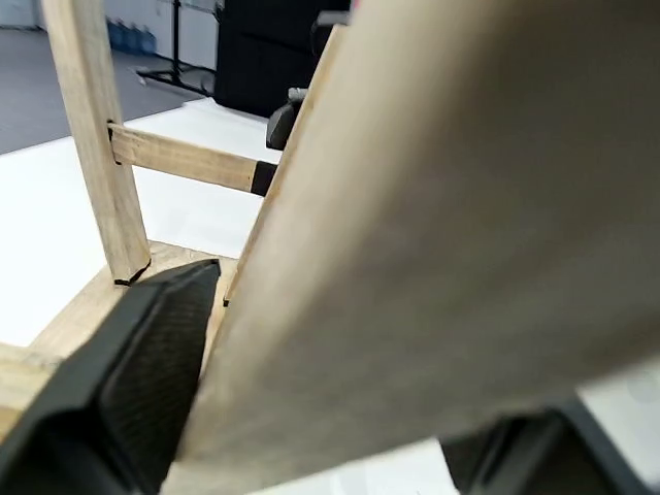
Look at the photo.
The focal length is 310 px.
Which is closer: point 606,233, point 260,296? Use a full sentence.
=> Checking point 606,233 against point 260,296, the one with less depth is point 606,233.
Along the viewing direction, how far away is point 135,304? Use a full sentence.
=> Point 135,304 appears at a camera distance of 0.060 m.
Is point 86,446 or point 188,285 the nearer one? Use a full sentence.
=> Measured from the camera, the closer of point 86,446 and point 188,285 is point 86,446.
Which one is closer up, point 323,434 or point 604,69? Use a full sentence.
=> Between point 323,434 and point 604,69, the one closer to the camera is point 604,69.
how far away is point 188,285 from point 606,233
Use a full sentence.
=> The direct distance between point 606,233 and point 188,285 works out to 0.075 m.
